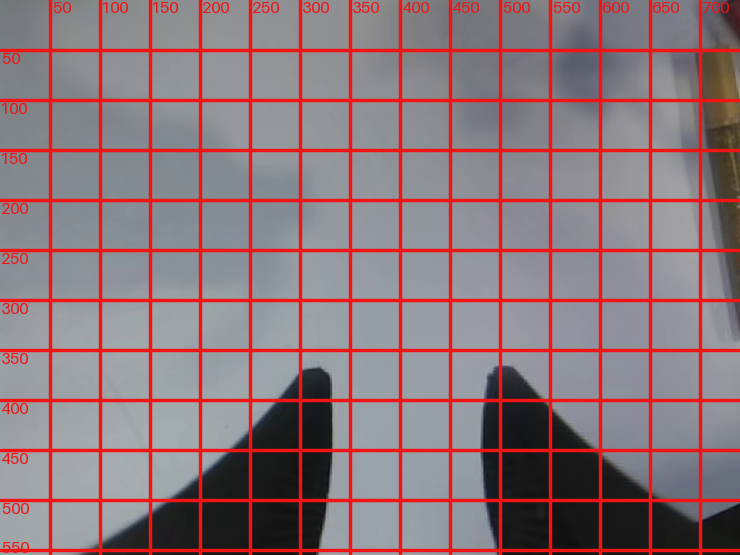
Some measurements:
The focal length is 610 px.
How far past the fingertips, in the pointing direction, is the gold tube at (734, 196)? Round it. ~15 centimeters.
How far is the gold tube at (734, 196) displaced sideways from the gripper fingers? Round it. Right by 14 centimeters.
